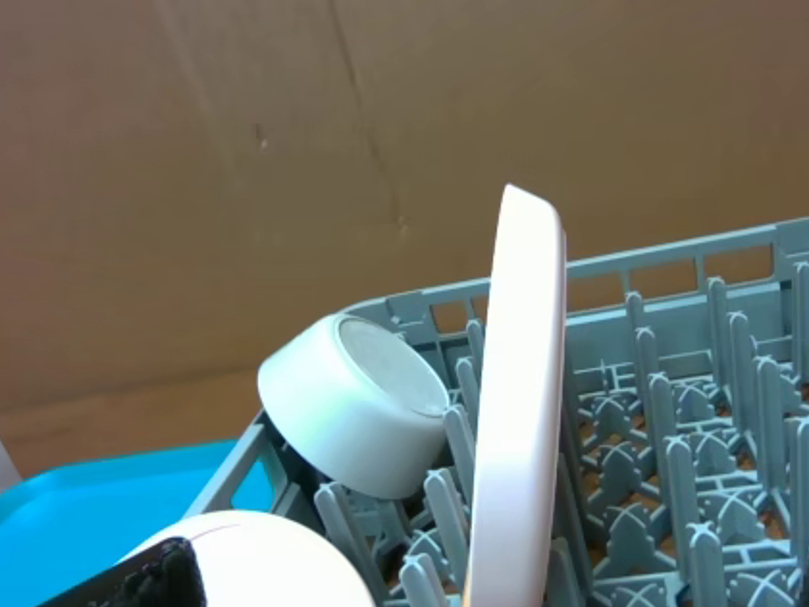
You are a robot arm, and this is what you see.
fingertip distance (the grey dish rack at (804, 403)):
377 millimeters.
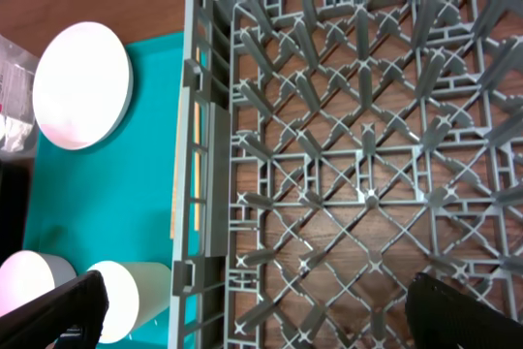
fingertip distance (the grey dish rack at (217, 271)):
259 millimeters.
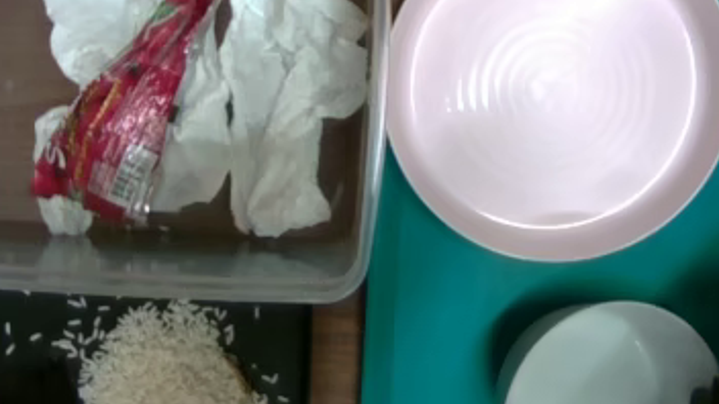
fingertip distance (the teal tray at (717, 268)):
340 millimeters.
